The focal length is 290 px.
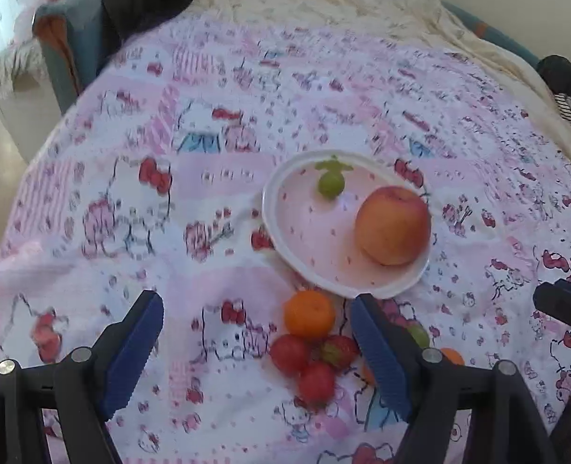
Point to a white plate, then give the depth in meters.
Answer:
(287, 242), 0.289 meters

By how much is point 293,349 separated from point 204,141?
251 millimetres

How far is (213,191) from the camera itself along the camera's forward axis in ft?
0.996

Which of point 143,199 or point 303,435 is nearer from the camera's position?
point 303,435

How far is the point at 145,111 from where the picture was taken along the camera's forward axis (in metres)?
0.331

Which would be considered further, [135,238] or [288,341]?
[135,238]

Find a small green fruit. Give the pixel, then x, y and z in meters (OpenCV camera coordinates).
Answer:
[330, 183], at (0.052, -0.056, 0.330)

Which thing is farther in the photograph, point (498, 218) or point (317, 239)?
point (498, 218)

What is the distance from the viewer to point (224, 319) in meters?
0.231

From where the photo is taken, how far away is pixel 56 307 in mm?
189

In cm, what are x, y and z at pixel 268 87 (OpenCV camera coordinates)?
(-2.4, -24.3, 44.5)

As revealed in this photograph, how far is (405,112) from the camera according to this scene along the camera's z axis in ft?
1.509

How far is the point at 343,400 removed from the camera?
0.197m

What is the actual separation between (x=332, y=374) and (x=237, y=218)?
17.7cm

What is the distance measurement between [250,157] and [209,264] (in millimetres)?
143

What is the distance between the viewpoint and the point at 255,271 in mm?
259

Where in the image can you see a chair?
[122,12]

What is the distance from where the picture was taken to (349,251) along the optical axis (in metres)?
0.307

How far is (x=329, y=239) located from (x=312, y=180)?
0.081 meters

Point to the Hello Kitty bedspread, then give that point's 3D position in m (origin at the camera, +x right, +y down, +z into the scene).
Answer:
(206, 143), at (-0.093, -0.105, 0.325)

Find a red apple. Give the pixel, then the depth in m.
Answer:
(392,225), 0.257 m

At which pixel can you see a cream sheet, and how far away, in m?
(339, 7), 0.958 m

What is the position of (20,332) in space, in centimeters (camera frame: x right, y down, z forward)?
(-23.0, 9.4, 16.4)
